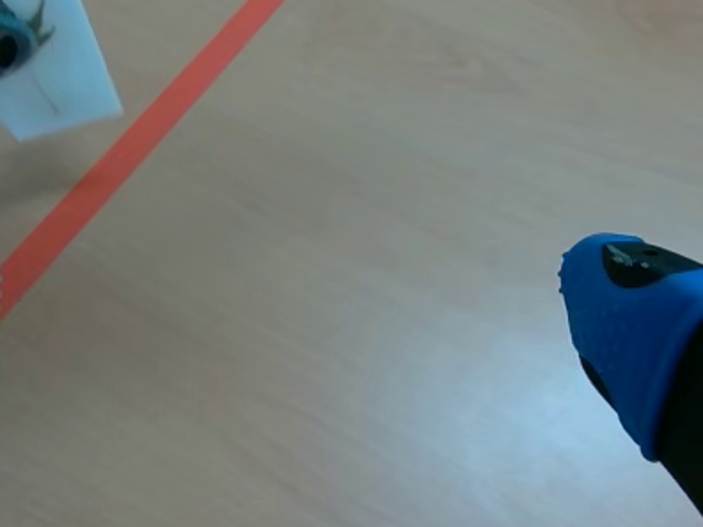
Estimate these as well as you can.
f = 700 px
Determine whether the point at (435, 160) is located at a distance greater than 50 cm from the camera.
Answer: No
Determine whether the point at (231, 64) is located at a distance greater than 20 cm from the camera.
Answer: Yes
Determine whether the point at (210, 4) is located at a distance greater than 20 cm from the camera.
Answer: Yes
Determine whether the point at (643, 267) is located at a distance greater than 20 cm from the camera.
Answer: No
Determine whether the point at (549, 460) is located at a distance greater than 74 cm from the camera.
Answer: No
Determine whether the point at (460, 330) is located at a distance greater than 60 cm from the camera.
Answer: No
